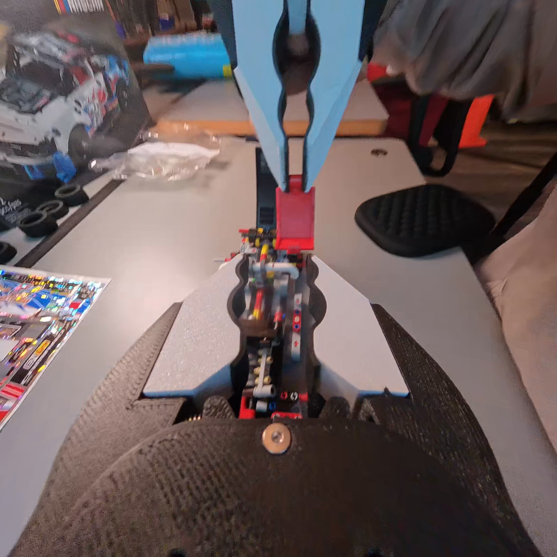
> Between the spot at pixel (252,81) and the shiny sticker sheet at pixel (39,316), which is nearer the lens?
I'd say the spot at pixel (252,81).
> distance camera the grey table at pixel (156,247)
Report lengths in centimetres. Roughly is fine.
It's 34 centimetres away.
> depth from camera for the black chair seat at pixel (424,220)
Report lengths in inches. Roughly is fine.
Roughly 13 inches from the viewpoint.
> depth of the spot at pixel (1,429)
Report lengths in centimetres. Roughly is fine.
Close to 20 centimetres.
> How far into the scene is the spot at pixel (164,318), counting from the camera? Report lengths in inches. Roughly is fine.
That's 3 inches.
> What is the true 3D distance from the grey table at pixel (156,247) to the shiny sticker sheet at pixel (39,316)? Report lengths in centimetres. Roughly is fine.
That's roughly 15 centimetres.
